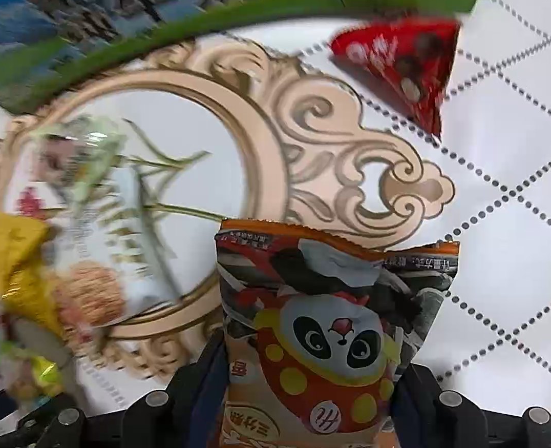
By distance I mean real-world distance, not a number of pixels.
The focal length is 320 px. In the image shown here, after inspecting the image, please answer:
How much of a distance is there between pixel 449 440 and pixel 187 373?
80 millimetres

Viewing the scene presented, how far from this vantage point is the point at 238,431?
101mm

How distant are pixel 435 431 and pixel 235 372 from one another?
0.232 feet

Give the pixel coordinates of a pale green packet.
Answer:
[75,154]

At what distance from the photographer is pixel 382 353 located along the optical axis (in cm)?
8.9

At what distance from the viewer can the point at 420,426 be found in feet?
0.219

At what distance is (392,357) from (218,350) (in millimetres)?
59

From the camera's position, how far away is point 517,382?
0.094m

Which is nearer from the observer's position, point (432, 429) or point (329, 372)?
point (432, 429)

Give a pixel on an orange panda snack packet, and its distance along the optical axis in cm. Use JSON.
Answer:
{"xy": [320, 344], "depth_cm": 9.4}

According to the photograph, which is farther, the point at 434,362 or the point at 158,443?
the point at 434,362

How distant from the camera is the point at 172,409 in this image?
7.4cm

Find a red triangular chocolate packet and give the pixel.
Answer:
[402, 62]

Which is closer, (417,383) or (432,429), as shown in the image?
(432,429)

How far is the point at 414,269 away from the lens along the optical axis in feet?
0.278

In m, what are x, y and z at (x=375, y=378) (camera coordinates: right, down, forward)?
(0.032, 0.051, 0.091)

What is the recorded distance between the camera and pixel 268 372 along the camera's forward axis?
0.327ft

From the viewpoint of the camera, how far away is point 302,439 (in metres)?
0.098

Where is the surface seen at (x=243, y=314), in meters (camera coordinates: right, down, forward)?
(-0.011, 0.029, 0.099)
